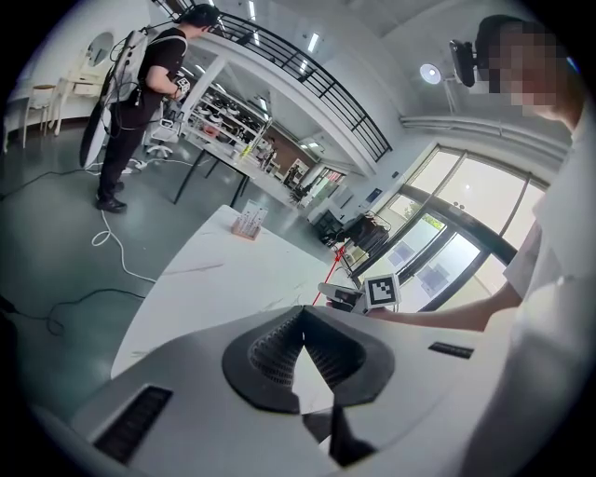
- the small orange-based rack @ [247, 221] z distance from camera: 20.9 in.
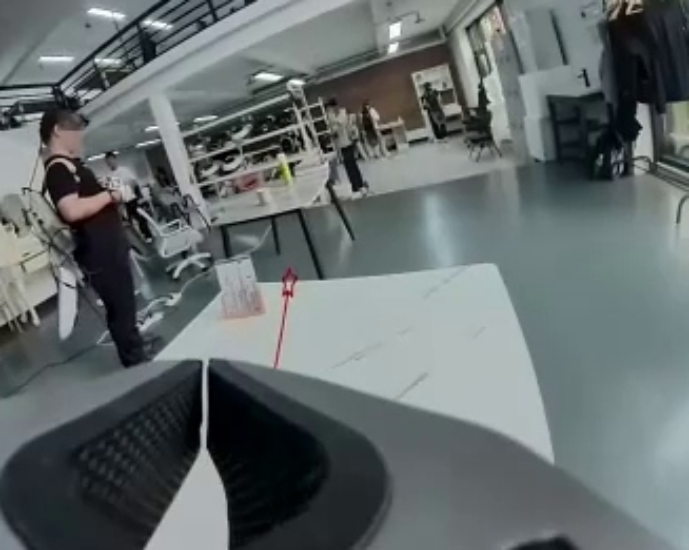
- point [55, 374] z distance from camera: 67.7 in.
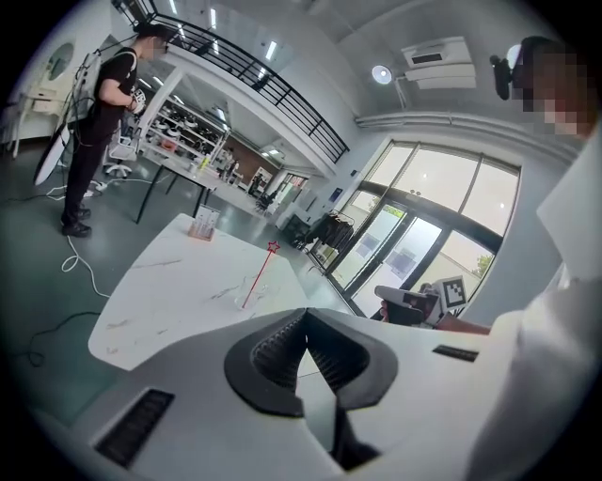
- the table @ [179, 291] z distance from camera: 12.0 in.
